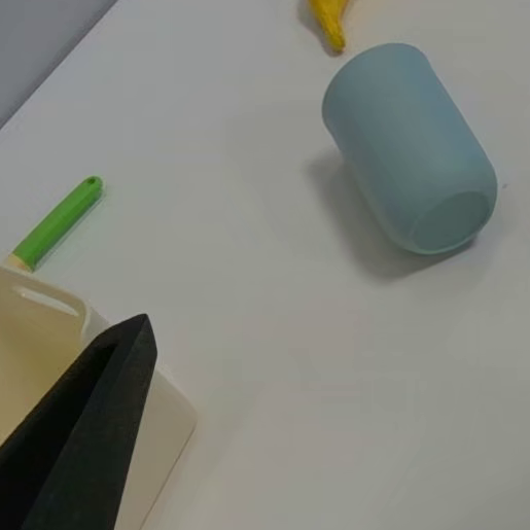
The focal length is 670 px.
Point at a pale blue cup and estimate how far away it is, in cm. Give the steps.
Location: (416, 159)
Edges: (356, 57), (464, 243)
Size in pixels = √((464 − 356)² + (243 − 57)²) = 215 px
Real size ≈ 12.0 cm
Distance from the camera = focal length × real size ÷ size in pixels = 670 × 12.0 ÷ 215 = 37.4 cm
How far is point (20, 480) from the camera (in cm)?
8.4
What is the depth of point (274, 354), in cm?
38.6
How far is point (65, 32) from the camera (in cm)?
53.5
